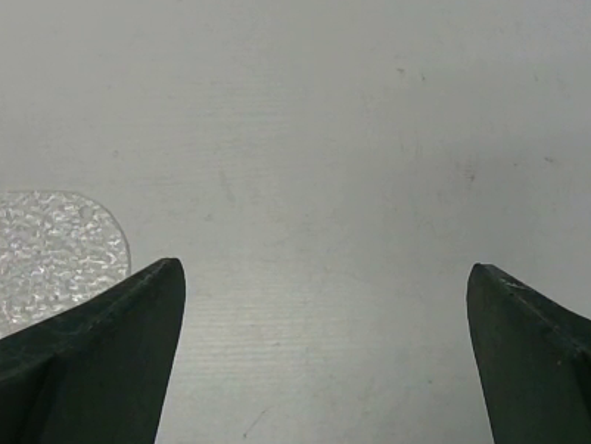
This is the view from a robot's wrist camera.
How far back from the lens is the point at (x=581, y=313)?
0.356 m
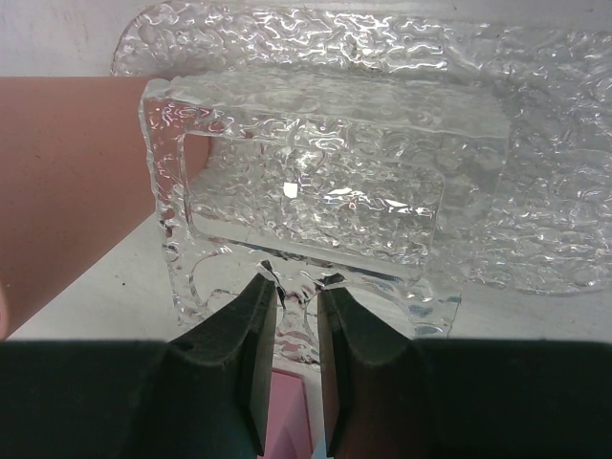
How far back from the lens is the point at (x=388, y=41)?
0.158 m
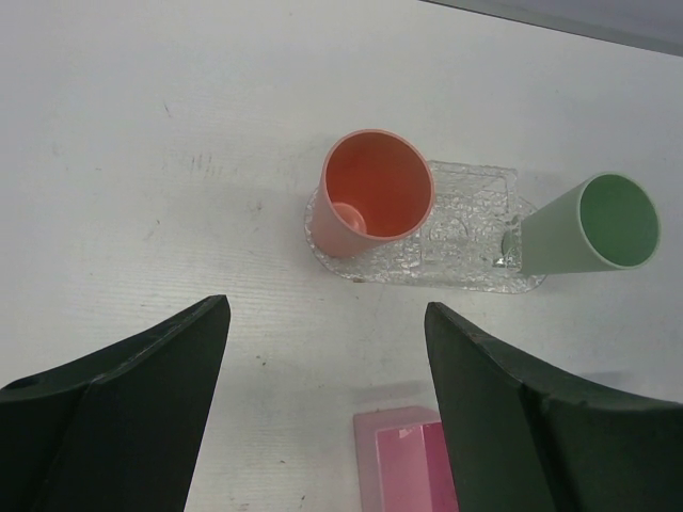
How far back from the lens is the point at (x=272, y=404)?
0.391 m
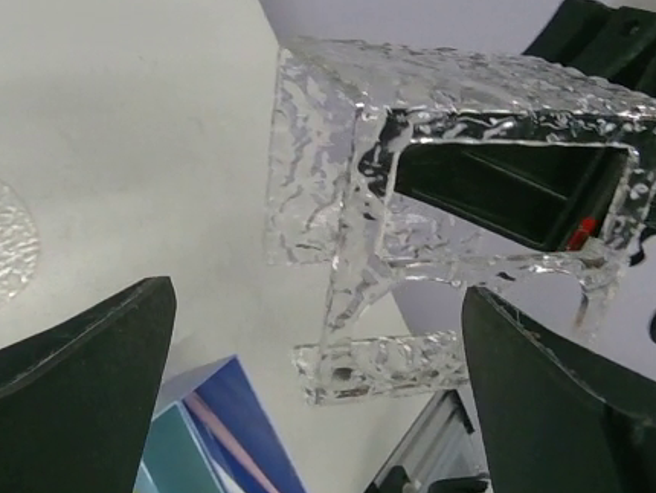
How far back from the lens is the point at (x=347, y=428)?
0.695 m
